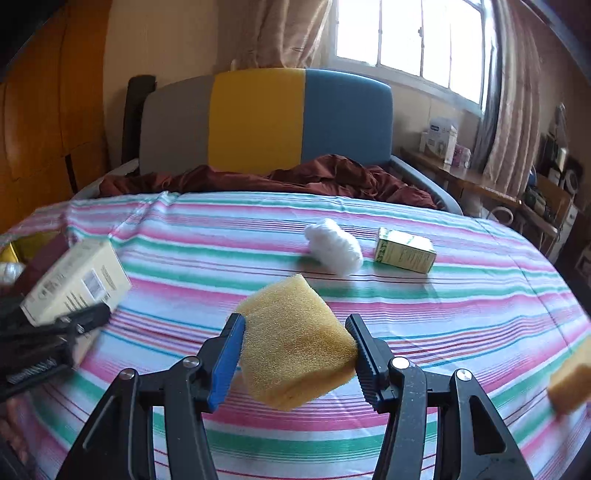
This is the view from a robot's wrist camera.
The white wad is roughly 4.0 cm across.
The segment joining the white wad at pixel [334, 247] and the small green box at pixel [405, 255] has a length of 8.7 cm.
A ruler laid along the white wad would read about 7.0 cm.
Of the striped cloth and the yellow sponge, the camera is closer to the yellow sponge.
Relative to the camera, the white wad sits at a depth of 21.4 cm.
